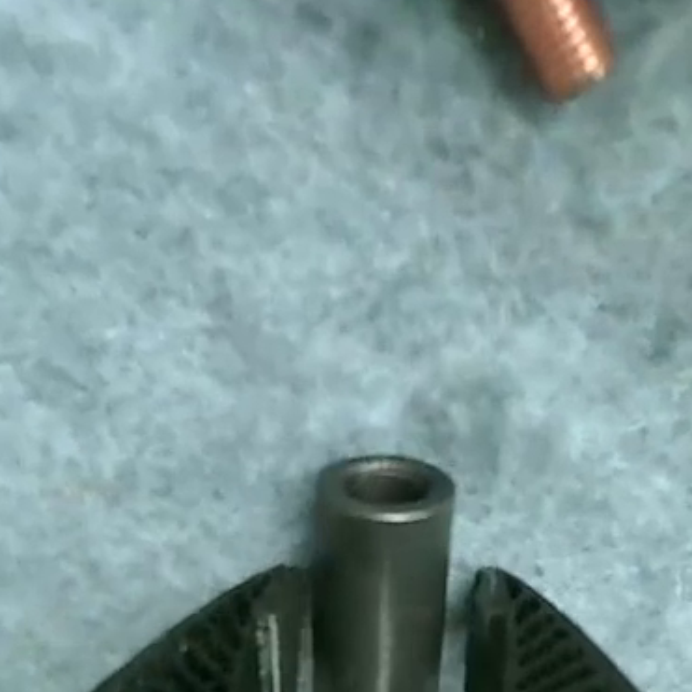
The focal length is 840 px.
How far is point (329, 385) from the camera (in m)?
0.109
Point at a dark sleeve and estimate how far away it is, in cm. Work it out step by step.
Location: (381, 566)
Opposite edges: (313, 592), (443, 601)
Span in pixels = √((443 - 313)² + (601 - 592)²) = 130 px
Actual span ≈ 1.7 cm
Distance = focal length × actual span / span in pixels = 840 × 1.7 / 130 = 11.0 cm
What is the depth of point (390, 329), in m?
0.106
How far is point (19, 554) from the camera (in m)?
0.118
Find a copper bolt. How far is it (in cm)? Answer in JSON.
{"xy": [543, 34], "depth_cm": 8.8}
